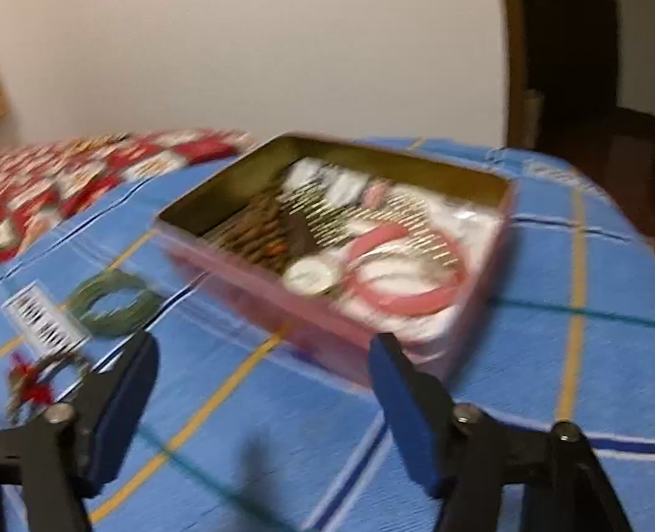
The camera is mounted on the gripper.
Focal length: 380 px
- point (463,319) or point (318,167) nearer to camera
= point (463,319)
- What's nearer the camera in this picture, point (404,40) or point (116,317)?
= point (116,317)
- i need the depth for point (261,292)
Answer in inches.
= 7.0
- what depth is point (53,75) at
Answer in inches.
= 63.7
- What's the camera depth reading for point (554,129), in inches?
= 76.1
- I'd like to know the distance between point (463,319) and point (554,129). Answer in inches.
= 94.8
